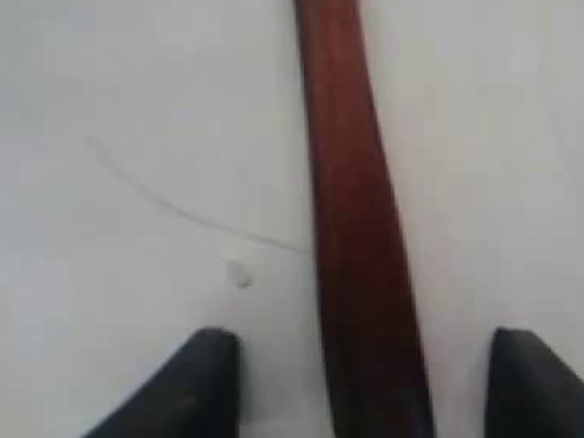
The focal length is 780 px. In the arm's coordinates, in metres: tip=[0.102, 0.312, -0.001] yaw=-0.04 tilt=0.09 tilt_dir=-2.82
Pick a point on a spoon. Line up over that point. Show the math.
Spoon: at (350, 226)
Going straight down, the gripper lands at: (367, 385)
Offset right in the picture ≈ -0.003 m
Offset up in the picture ≈ 0.029 m
Picture right, in the arm's axes = (cos(yaw), sin(yaw)) = (cos(-0.04), sin(-0.04)) = (0.999, -0.040)
Picture up, in the arm's axes = (-sin(yaw), cos(yaw)) = (0.040, 0.999)
Move = offset right × picture right + offset up × picture up = -0.003 × (0.999, -0.040) + 0.029 × (0.040, 0.999) = (-0.002, 0.029) m
Goal = tip + move = (0.102, 0.312) + (-0.002, 0.029) = (0.100, 0.341) m
Length of the move = √((-0.002)² + 0.029²) = 0.029 m
Lined up before moving (within 0.02 m)? 0.029 ≥ 0.02, so no
